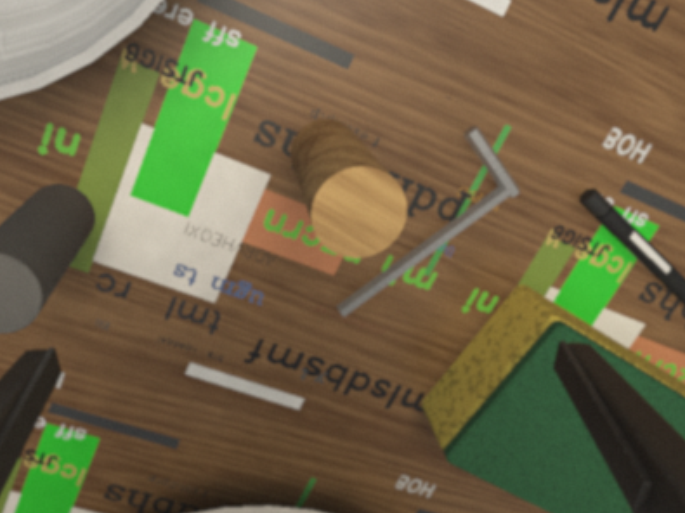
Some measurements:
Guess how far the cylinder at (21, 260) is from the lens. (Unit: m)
0.158
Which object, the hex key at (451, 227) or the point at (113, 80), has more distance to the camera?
hex key at (451, 227)
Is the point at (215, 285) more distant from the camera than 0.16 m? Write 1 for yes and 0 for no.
1
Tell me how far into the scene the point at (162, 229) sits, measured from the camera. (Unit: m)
0.229
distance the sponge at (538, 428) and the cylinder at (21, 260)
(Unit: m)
0.200
